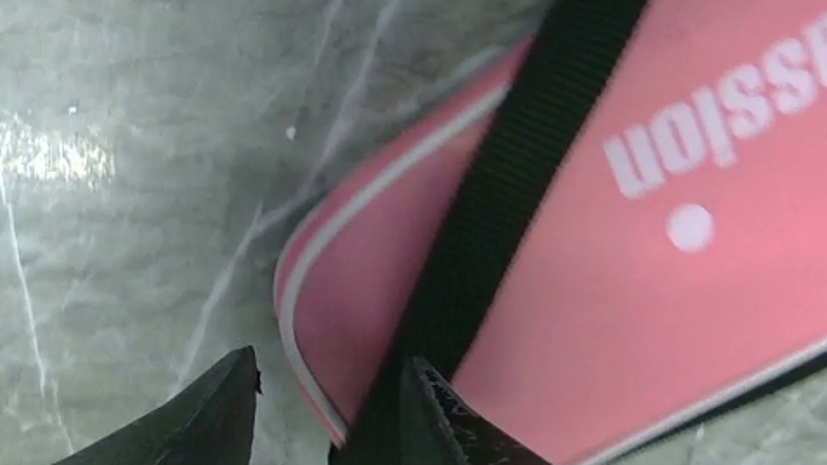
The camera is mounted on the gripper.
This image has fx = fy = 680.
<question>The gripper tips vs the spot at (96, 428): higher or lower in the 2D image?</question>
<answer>higher</answer>
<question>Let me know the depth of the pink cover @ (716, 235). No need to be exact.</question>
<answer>~16 cm</answer>
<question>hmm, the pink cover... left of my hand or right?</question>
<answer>right</answer>
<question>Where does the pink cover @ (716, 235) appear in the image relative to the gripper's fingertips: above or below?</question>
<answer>above</answer>
